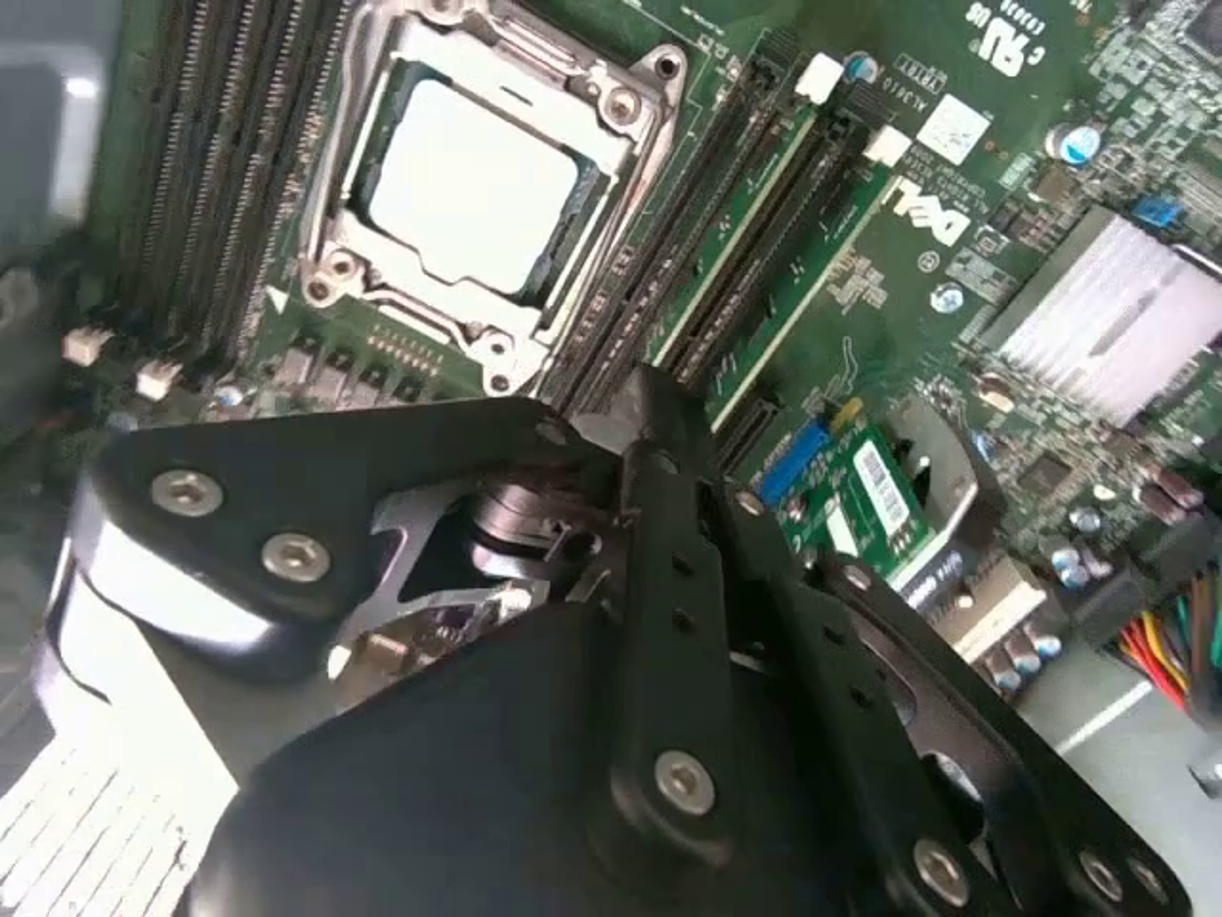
Give me the range from the camera to the silver CPU. Answer: 0.185 meters
Could you tell me the width of the silver CPU? Answer: 0.045 meters
